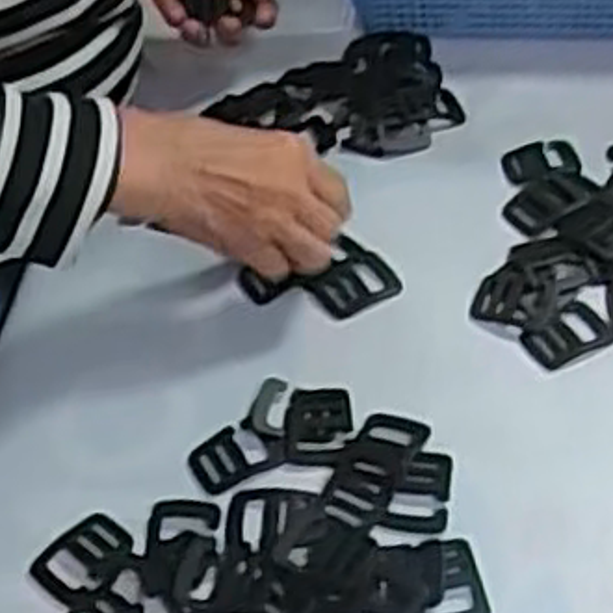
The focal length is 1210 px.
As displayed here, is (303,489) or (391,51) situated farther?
(391,51)

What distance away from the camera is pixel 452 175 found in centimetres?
71.5

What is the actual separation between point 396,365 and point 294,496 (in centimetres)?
9.0

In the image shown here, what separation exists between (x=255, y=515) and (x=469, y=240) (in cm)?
20.1

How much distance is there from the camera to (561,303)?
632 mm

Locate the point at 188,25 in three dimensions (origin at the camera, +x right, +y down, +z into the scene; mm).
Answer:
(-72, -173, 747)

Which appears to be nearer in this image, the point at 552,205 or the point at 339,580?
the point at 339,580

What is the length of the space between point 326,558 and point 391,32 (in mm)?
399

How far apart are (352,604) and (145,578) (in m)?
0.096

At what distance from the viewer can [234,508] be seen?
575mm

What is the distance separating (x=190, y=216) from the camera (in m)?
0.588

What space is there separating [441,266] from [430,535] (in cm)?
16.7

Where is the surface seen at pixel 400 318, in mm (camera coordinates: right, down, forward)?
(50, 6, 650)

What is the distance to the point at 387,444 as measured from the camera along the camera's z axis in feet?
1.923

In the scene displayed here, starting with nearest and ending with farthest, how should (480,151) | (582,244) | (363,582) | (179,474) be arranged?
1. (363,582)
2. (179,474)
3. (582,244)
4. (480,151)

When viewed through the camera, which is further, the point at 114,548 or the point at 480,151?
the point at 480,151

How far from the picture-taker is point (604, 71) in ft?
2.512

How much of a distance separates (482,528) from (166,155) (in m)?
0.228

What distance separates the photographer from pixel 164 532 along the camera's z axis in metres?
0.572

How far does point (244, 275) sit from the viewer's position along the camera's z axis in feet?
2.218

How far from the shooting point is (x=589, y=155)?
70.9cm

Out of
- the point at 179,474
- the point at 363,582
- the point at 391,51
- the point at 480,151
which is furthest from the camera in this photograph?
the point at 391,51

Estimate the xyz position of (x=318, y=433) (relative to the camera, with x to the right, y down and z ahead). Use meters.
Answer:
(0.006, 0.062, 0.597)
